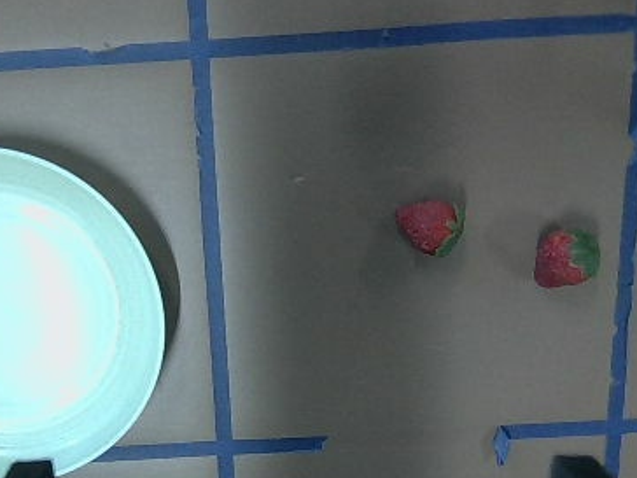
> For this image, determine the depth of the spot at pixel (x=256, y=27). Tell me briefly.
0.442 m or so.
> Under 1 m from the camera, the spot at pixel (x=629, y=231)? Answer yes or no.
Yes
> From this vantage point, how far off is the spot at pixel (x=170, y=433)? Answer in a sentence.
That's 0.490 m.
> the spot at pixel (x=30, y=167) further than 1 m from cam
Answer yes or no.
No
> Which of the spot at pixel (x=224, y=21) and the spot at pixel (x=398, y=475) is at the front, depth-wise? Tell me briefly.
Should be the spot at pixel (x=224, y=21).
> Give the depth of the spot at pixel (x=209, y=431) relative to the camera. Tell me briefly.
Approximately 0.492 m.
